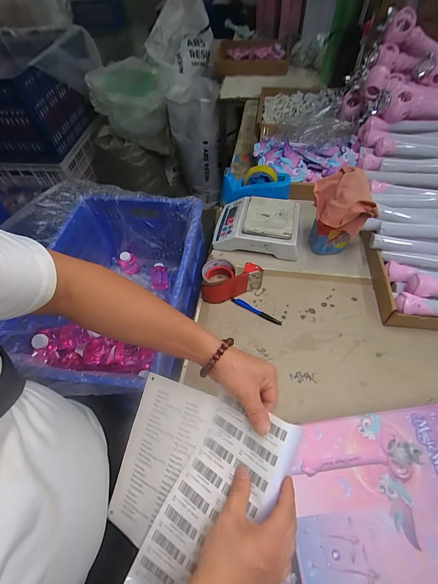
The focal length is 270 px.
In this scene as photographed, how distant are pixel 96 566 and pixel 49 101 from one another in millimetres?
2067

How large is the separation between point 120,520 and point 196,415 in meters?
0.180

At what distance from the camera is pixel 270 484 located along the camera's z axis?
0.310 m

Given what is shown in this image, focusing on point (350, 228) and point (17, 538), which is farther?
point (350, 228)

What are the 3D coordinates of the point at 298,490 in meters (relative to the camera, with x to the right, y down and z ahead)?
(0.113, 0.282, 0.388)

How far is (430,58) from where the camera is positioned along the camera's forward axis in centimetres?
94.1

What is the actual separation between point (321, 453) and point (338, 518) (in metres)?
0.077

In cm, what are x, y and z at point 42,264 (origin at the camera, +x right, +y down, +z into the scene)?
(-18.5, -2.8, 28.5)

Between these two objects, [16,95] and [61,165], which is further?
[61,165]

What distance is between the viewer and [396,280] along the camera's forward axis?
0.641 m

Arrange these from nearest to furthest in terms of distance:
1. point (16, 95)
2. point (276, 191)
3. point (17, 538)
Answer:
1. point (17, 538)
2. point (276, 191)
3. point (16, 95)

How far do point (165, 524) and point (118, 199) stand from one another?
2.388 feet

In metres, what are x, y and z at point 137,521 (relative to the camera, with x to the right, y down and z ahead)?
(-0.109, 0.307, 0.365)

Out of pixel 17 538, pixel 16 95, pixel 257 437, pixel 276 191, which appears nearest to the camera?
pixel 17 538

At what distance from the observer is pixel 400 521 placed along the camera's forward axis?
36.8cm

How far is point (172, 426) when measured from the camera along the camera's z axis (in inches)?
15.26

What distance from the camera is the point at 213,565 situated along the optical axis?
0.840ft

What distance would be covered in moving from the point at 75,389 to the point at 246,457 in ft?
1.046

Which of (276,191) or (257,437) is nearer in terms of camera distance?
(257,437)

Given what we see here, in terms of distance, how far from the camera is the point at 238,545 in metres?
0.259

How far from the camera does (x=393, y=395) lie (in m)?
0.524

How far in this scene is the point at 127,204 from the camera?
0.777 m

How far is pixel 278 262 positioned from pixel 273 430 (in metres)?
0.477
